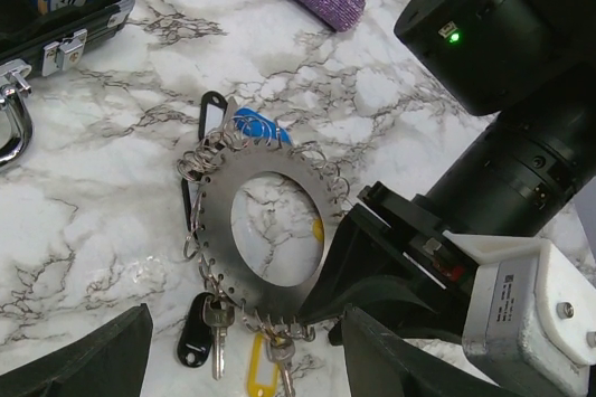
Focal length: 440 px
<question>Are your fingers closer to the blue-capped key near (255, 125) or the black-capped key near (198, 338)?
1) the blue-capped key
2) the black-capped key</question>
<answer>2</answer>
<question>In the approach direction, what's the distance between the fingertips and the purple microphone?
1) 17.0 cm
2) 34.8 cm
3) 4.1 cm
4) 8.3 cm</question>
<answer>2</answer>
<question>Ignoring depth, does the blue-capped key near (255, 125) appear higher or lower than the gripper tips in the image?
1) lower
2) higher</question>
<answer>2</answer>
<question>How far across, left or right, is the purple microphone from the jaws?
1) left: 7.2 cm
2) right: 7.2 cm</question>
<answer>2</answer>
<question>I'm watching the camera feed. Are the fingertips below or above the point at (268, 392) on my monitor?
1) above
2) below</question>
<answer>1</answer>
